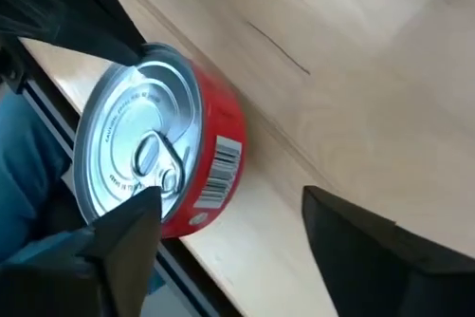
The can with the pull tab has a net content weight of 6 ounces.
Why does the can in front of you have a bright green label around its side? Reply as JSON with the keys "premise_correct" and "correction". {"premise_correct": false, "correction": "The label around the can's side is red, not green."}
Distance the end effector must still advance to come level with the red tin at (x=163, y=160)? [cm] Return JSON. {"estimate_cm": 2.2}
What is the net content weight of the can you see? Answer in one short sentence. The can's net content weight is 6 ounces.
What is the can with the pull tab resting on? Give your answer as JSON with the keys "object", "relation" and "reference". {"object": "can", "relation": "on", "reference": "light wooden surface"}
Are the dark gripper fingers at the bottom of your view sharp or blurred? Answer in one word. Blurred
What is the lateral distance, with direction, from the gripper tips to the red tin at (x=163, y=160)? [cm] Return JSON. Use signs: + is right. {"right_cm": -3.0}
